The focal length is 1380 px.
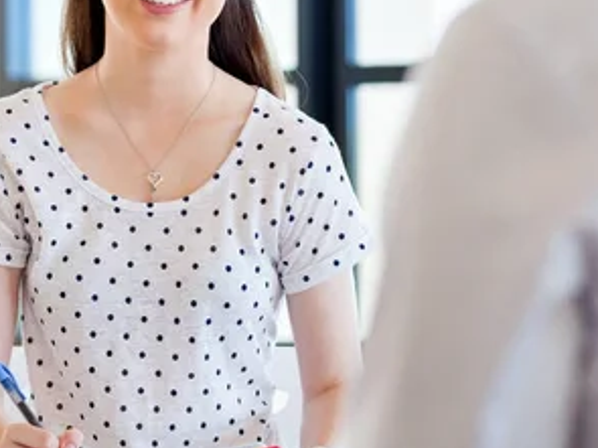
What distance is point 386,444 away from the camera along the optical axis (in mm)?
655

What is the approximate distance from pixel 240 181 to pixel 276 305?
17 cm

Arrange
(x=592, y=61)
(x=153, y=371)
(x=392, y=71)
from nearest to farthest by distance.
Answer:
(x=592, y=61) → (x=153, y=371) → (x=392, y=71)

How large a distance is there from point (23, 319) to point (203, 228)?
0.28 metres

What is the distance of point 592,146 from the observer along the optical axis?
0.61m

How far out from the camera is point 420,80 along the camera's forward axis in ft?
2.17

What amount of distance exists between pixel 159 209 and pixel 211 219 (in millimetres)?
69

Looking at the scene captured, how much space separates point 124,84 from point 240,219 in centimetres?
26

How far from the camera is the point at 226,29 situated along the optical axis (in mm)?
2017

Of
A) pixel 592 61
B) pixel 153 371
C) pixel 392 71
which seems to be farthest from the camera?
pixel 392 71

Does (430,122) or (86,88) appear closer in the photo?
(430,122)

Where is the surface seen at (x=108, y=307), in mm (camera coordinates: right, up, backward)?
(-241, -105, -1749)

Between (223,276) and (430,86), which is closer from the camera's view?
(430,86)

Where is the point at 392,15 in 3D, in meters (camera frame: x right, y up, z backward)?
(0.22, 0.50, -3.31)

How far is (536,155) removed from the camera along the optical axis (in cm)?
62

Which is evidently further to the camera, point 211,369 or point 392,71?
point 392,71

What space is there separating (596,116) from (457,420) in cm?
15

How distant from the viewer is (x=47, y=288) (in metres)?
1.75

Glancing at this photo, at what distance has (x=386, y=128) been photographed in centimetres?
337

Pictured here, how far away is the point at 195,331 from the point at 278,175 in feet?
0.78

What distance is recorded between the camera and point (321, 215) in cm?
182

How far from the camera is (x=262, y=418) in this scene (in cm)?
180

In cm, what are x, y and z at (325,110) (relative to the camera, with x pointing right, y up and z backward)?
(6, 28, -334)
